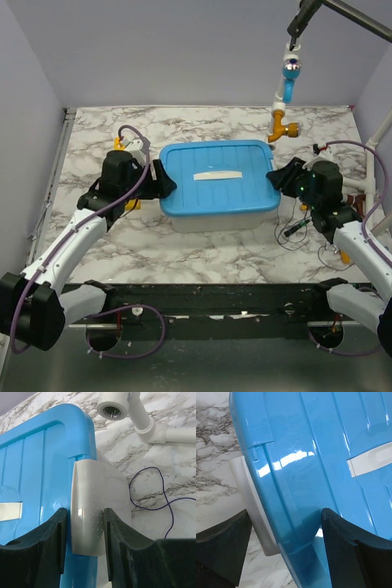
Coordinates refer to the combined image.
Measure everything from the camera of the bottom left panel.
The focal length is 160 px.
The distance between the lens and the spot at pixel (57,434) is 17.6 cm.
From the look of it, the white latch seen at (88,486) is 13.6 cm from the camera.
The scene depth at the spot at pixel (20,448) is 21.0 cm.
